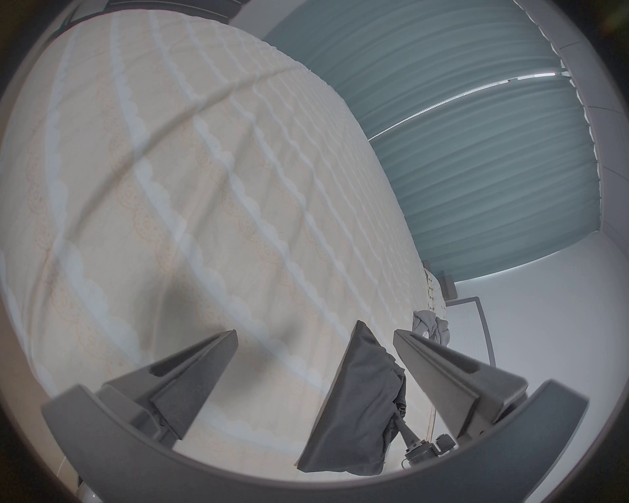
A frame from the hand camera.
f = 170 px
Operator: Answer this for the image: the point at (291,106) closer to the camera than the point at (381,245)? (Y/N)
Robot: Y
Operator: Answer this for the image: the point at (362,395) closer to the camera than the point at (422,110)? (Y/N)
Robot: Y
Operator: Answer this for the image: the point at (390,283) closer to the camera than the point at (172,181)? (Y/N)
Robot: N
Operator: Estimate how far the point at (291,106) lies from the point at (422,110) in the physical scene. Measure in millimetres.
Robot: 1377
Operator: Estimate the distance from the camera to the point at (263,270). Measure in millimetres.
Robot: 157
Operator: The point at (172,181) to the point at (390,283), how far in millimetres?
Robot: 484
